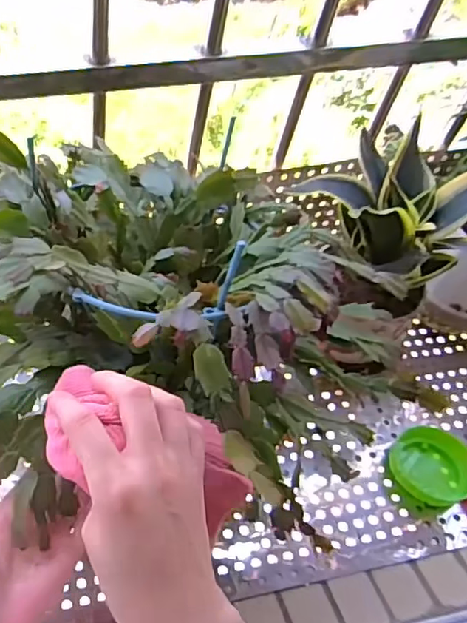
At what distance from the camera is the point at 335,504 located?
2.059 feet

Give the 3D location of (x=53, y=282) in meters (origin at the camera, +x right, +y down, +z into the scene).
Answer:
(-0.120, -0.018, 0.350)

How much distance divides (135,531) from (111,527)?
0.013 metres

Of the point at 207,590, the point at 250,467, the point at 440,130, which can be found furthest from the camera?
the point at 440,130

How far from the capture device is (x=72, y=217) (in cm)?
42.1

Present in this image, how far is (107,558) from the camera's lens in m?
0.267

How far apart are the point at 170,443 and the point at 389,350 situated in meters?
0.284

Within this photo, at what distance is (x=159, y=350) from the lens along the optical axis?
1.385 ft

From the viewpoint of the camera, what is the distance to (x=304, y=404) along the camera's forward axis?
45.8 centimetres

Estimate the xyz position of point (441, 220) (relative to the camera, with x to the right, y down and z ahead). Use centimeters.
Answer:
(20.0, -8.5, 63.7)

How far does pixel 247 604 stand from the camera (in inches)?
20.83

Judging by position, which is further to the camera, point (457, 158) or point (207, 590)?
point (457, 158)

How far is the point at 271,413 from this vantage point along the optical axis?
45.1 centimetres

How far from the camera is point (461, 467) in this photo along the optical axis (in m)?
0.683

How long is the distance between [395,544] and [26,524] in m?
0.417

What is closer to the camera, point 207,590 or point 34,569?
point 207,590

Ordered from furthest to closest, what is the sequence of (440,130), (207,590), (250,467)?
1. (440,130)
2. (250,467)
3. (207,590)

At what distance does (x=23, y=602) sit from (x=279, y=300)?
0.275m

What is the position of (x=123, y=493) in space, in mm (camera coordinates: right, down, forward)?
(-56, 92, 261)

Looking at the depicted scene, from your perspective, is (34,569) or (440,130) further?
(440,130)

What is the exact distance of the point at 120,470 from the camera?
0.880ft

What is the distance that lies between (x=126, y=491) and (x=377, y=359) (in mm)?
303

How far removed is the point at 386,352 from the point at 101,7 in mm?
387
